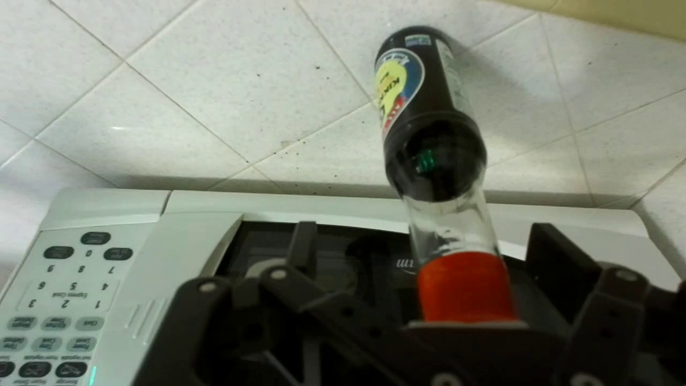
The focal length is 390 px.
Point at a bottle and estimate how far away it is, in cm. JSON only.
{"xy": [434, 149], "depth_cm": 16.8}
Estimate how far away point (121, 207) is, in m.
0.286
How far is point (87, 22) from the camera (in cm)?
22.1
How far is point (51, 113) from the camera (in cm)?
26.9
